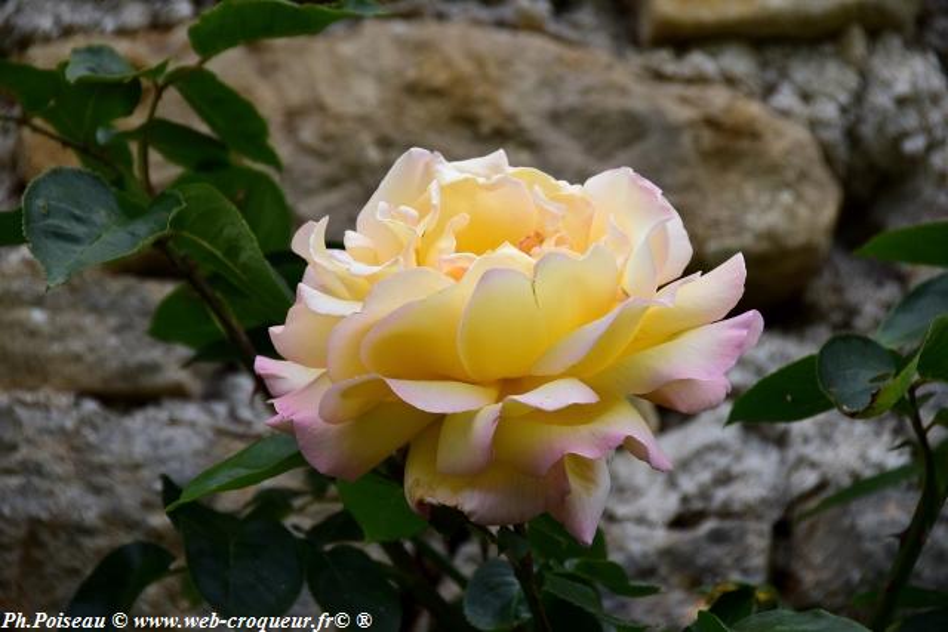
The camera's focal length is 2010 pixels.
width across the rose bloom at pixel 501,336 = 120 millimeters
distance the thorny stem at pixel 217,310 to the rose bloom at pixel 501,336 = 153 millimeters
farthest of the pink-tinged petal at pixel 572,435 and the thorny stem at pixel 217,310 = the thorny stem
